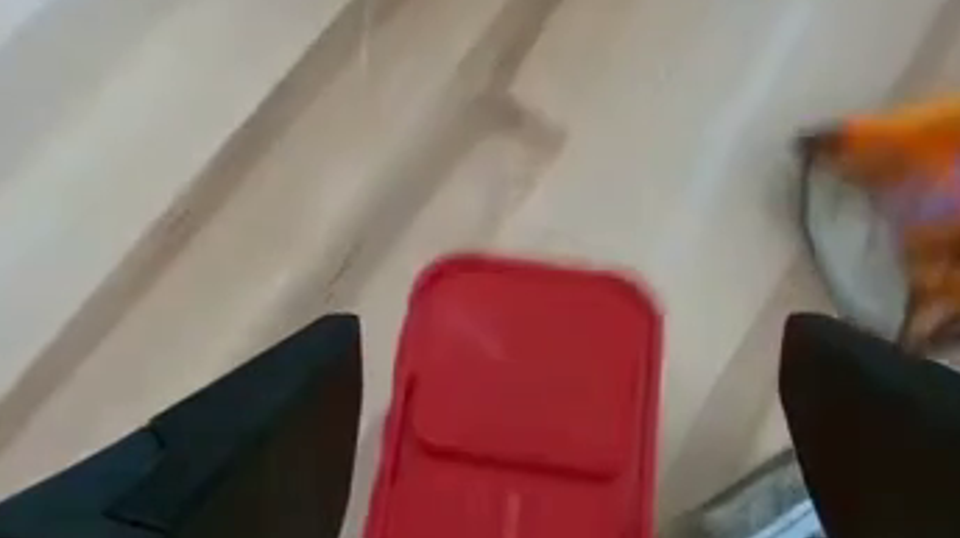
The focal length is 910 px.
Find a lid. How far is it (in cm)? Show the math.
Pixel: (517, 469)
Opposite edges: (385, 430), (651, 466)
Span in pixels = √((651 − 385)² + (466 − 430)²) = 268 px
True span ≈ 4.7 cm
Distance = focal length × true span / span in pixels = 910 × 4.7 / 268 = 16.0 cm
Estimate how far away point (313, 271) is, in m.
0.259
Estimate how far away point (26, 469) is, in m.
0.234
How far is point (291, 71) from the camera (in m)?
0.290
